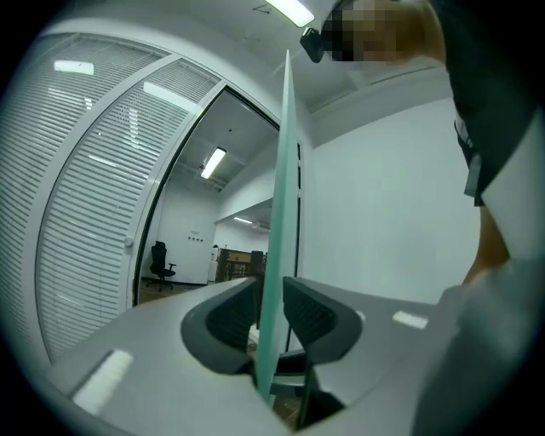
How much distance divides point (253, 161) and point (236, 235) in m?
2.182

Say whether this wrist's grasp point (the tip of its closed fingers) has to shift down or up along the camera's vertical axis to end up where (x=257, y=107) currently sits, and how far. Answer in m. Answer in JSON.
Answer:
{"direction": "up", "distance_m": 0.882}

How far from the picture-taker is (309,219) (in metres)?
0.921

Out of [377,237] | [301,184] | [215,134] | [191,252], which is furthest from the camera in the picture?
[191,252]

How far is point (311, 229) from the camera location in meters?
0.917

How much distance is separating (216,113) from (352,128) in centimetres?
213.4

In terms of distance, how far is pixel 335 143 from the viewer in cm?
105.1

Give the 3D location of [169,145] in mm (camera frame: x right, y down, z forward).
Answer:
(-406, -286, 391)

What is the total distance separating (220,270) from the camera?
2.592 m

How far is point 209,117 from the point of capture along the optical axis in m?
1.831

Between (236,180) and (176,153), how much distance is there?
105.32 inches

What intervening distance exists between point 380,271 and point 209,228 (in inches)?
146.00

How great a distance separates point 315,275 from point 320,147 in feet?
3.913

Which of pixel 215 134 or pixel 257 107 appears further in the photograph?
pixel 215 134

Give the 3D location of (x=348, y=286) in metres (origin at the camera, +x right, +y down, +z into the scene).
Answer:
(0.501, 0.456, 0.709)

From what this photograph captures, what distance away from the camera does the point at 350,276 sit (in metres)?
0.723

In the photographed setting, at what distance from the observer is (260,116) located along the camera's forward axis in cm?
83.7

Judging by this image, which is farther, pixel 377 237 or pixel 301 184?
pixel 301 184

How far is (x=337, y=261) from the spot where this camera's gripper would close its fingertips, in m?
0.869

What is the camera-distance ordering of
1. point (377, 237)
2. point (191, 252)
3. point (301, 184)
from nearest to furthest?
1. point (377, 237)
2. point (301, 184)
3. point (191, 252)

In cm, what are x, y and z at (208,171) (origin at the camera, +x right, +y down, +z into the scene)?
(-126.5, -90.3, 231.1)

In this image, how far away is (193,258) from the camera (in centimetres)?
297.1

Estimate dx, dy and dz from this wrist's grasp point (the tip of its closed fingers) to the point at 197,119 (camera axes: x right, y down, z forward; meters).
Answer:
(-0.367, -0.526, 0.372)

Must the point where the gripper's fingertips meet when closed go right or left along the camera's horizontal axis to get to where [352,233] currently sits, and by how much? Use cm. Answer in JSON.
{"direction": "right", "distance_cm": 54.3}

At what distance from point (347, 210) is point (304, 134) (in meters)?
0.886

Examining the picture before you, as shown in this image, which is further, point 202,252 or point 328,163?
point 202,252

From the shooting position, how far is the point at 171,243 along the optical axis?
265.3 cm
